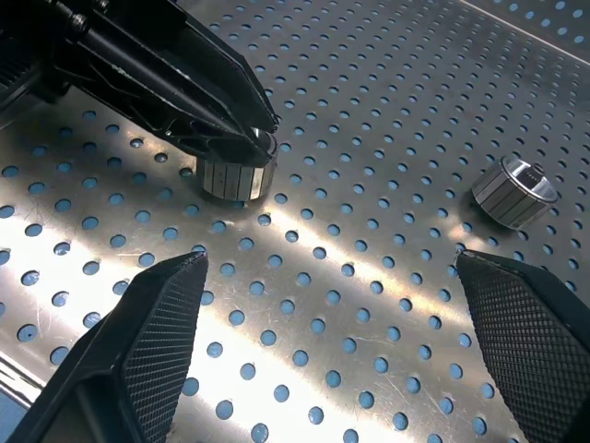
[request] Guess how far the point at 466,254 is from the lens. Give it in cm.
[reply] That's 10.0 cm.
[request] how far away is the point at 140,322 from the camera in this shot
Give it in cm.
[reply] That's 6.3 cm.
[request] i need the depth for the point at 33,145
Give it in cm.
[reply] About 17.3 cm from the camera.
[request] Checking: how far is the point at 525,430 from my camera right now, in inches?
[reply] Close to 2.8 in.
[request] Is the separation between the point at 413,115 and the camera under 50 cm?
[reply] Yes
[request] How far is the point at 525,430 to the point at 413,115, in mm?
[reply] About 217 mm apart.
